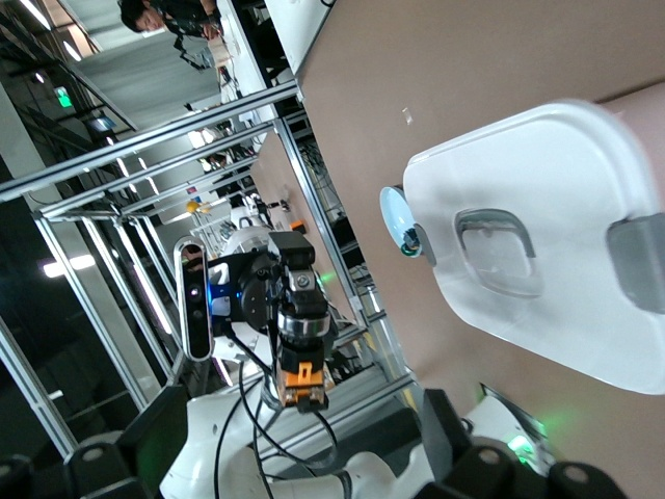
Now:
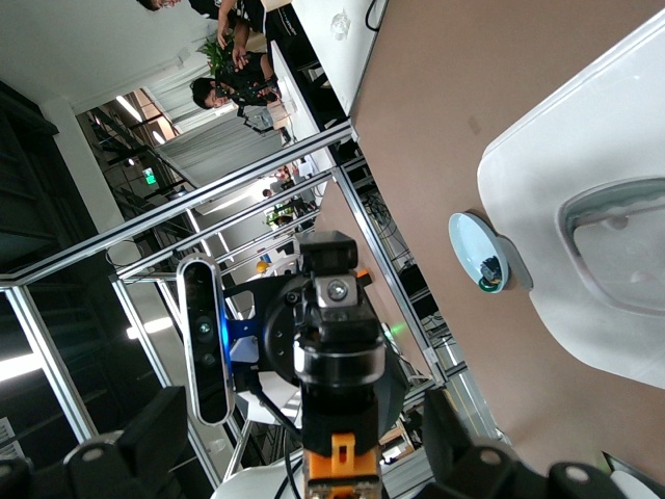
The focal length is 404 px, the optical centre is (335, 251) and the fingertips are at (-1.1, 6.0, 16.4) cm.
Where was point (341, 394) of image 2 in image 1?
[304, 341]
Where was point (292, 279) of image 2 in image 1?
[258, 256]
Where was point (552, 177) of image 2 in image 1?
[451, 193]
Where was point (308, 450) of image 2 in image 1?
[285, 371]
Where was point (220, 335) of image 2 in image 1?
[207, 297]
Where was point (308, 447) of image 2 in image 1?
[285, 369]
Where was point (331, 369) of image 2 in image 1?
[300, 328]
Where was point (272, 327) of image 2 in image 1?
[247, 294]
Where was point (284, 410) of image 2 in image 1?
[252, 351]
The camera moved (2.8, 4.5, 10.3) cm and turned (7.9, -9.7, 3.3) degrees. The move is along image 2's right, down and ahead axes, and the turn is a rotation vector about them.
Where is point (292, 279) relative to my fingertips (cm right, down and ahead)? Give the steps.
In image 1: (258, 256)
Lens distortion: small
Corrected for the turn = (258, 256) rotated by (-7.9, 9.7, -3.3) degrees = (329, 314)
Parallax in x = 329 − 292 = 37 px
Pixels from centre = 329 − 335 = -6 px
Depth = (focal length × move right − pixels from centre × move ahead) ÷ parallax = (404 × 2.8 − (-6) × 10.3) ÷ 37 = (1131.2 − (-61.8)) ÷ 37 = 1193 ÷ 37 = 32.2 cm
Right of the camera = (x − centre x) × depth ÷ focal length = (292 − 335) × 32.2 ÷ 404 = -3.4 cm
Down from the camera = (y − centre y) × depth ÷ focal length = (279 − 251) × 32.2 ÷ 404 = 2.2 cm
Offset = (right, down, depth) − fingertips = (-3.4, 2.2, 32.2) − (-1.1, 6.0, 16.4) = (-2.3, -3.8, 15.8) cm
Would closing now pinch that exact spot? no
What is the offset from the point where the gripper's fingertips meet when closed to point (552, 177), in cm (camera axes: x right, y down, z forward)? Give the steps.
In image 1: (451, 193)
Lens distortion: small
Corrected for the turn = (451, 193) rotated by (-7.9, 9.7, -3.3) degrees = (526, 238)
Parallax in y = 238 − 177 = 61 px
Pixels from centre = 238 − 251 = -13 px
Depth = (focal length × move down − pixels from centre × move ahead) ÷ parallax = (404 × 4.5 − (-13) × 10.3) ÷ 61 = (1818 − (-133.9)) ÷ 61 = 1951.9 ÷ 61 = 32.0 cm
Right of the camera ≈ 17.4 cm
Down from the camera ≈ -5.9 cm
Offset = (right, down, depth) − fingertips = (17.4, -5.9, 32.0) − (-1.1, 6.0, 16.4) = (18.5, -11.9, 15.6) cm
Would closing now pinch that exact spot? no
